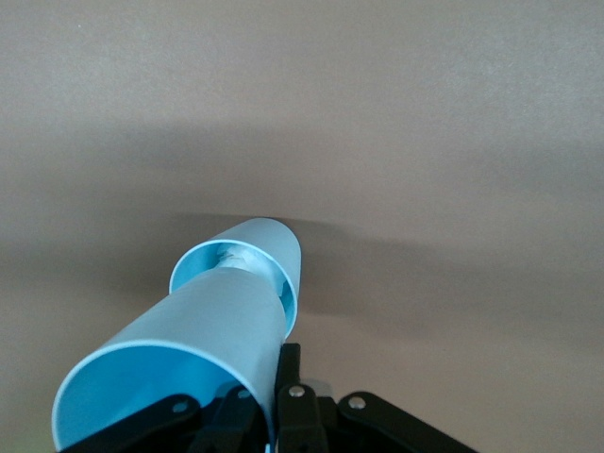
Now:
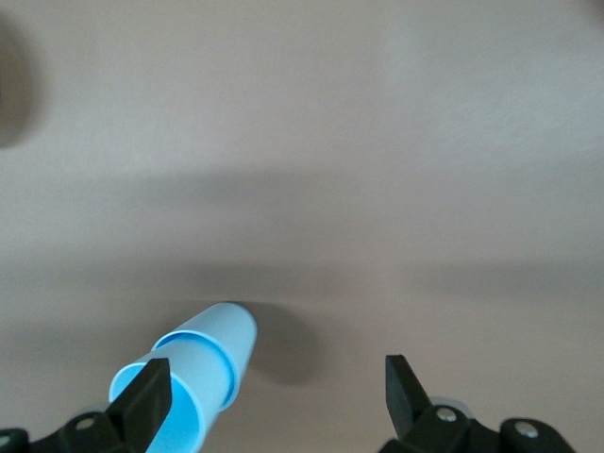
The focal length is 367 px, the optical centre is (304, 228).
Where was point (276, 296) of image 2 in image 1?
[332, 214]
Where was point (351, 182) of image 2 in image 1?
[458, 59]
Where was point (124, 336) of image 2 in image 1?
[123, 257]
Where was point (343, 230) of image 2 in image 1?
[435, 128]
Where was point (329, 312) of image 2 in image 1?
[400, 238]
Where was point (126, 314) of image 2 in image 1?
[128, 229]
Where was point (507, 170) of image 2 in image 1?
out of view
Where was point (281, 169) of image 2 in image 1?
[362, 34]
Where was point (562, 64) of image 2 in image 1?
out of view
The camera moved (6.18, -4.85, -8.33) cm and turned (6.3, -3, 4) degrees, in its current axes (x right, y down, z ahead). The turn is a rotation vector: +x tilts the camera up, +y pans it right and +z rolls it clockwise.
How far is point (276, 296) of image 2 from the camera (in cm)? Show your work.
In image 1: (332, 214)
Lens distortion: small
Corrected for the turn = (332, 214) rotated by (-6.3, 3, -4) degrees = (352, 252)
Disparity in x = 352 - 276 = 76 px
Pixels from centre = 352 - 304 = 48 px
Depth = (focal length * move right - pixels from centre * move ahead) / disparity = (367 * 6.18 - 48 * (-8.33)) / 76 = (2268.06 - (-399.84)) / 76 = 2667.9 / 76 = 35.1 cm
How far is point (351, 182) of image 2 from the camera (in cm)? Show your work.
In image 1: (458, 59)
Lens distortion: small
Corrected for the turn = (458, 59) rotated by (-6.3, 3, -4) degrees = (463, 92)
Disparity in x = 463 - 351 = 112 px
Pixels from centre = 463 - 304 = 159 px
Depth = (focal length * move right - pixels from centre * move ahead) / disparity = (367 * 6.18 - 159 * (-8.33)) / 112 = (2268.06 - (-1324.47)) / 112 = 3592.53 / 112 = 32.1 cm
